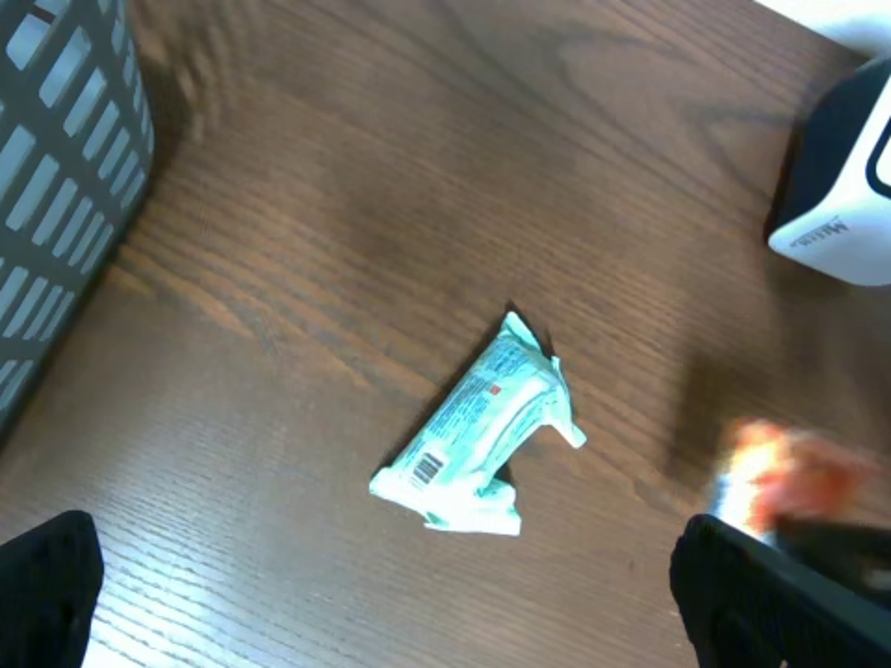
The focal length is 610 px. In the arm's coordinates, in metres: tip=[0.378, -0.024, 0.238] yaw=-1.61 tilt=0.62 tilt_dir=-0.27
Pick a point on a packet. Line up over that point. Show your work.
Packet: at (509, 398)
Going straight down, the gripper lands at: (306, 457)
Error right in the image ≈ 0.103 m
Error up in the image ≈ 0.033 m
Image right, in the arm's axes = (cos(yaw), sin(yaw)) = (cos(-1.61), sin(-1.61)) = (-0.039, -0.999)
Image up, in the arm's axes = (-sin(yaw), cos(yaw)) = (0.999, -0.039)
Move = error right × image right + error up × image up = 0.103 × (-0.039, -0.999) + 0.033 × (0.999, -0.039) = (0.029, -0.104) m
Target = tip + move = (0.378, -0.024) + (0.029, -0.104) = (0.407, -0.128) m
Distance to move = √(0.029² + (-0.104)²) = 0.108 m
Lined up before the move (within 0.02 m)? 0.108 ≥ 0.02, so no
